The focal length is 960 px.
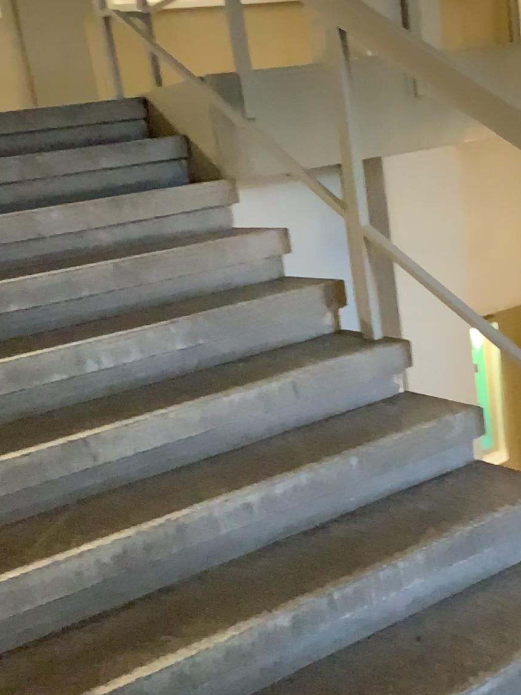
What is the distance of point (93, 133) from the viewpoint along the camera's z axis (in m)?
3.57

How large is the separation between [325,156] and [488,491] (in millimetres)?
1708

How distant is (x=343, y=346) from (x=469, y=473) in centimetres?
53

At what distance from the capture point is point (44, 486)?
7.39ft

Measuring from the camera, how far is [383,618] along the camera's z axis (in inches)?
83.3

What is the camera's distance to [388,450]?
7.96 feet

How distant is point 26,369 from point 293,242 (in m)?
1.77

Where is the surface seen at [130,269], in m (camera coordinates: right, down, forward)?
(-0.39, -0.23, 2.96)

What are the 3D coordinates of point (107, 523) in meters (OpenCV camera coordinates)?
(-0.34, 0.39, 2.15)

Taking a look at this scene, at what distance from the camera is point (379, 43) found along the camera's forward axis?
2375 mm

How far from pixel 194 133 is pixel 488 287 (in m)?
1.81

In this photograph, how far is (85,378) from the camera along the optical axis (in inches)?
100

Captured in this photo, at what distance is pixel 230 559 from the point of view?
7.33ft

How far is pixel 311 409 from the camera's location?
104 inches

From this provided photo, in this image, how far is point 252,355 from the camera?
281cm

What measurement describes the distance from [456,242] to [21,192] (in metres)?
2.10

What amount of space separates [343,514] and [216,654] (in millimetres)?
635

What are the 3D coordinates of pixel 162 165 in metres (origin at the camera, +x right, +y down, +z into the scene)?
(-0.35, -0.64, 3.49)
